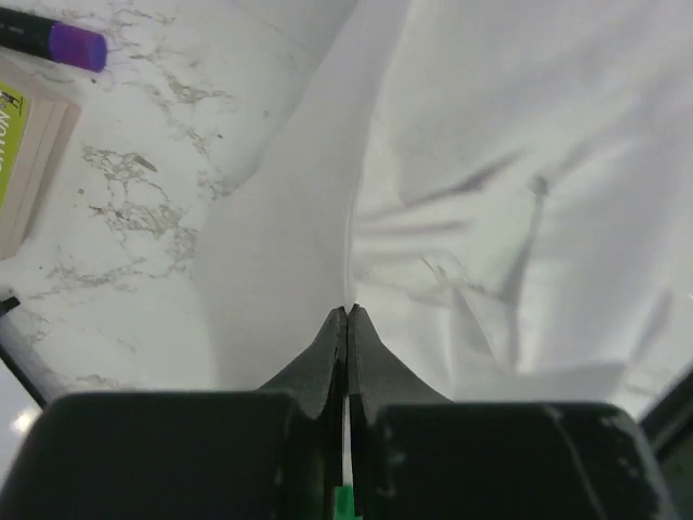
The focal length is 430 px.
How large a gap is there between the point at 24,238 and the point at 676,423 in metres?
0.55

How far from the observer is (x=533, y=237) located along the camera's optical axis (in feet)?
1.01

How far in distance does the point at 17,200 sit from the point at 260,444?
0.36m

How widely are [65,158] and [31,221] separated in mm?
63

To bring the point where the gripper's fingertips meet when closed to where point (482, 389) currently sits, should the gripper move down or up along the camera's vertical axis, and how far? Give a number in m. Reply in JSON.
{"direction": "down", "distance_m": 0.083}

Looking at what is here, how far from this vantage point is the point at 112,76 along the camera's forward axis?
1.016 ft

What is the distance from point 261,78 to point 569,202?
0.767ft

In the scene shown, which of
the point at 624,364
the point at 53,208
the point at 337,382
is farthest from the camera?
the point at 53,208

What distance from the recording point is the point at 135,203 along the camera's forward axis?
0.33m

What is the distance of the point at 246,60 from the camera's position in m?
0.30

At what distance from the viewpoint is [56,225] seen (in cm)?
34.4

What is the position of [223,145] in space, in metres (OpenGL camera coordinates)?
(-0.096, 0.086, -0.314)

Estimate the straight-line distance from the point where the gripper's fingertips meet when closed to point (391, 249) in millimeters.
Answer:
168

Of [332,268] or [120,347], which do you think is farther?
[120,347]

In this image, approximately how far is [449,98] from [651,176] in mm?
146

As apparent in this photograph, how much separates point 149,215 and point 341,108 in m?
0.17

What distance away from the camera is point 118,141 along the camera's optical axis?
321 mm

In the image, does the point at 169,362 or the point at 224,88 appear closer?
the point at 224,88

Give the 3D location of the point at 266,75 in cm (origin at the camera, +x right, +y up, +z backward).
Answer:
(-6.1, 13.2, -29.8)

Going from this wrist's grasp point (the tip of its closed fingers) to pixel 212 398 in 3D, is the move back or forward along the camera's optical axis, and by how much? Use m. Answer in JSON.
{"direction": "back", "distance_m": 0.116}

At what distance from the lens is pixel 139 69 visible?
0.31 meters

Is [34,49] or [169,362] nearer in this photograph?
[34,49]

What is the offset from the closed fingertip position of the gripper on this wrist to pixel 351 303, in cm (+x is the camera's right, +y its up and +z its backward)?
(0.1, -1.3, -17.3)

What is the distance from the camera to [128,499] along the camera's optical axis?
0.094 feet

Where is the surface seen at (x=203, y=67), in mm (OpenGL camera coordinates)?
(-107, 139, -302)

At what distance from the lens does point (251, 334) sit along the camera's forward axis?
1.143 feet

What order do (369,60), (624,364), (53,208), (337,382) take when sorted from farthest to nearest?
(53,208), (624,364), (369,60), (337,382)
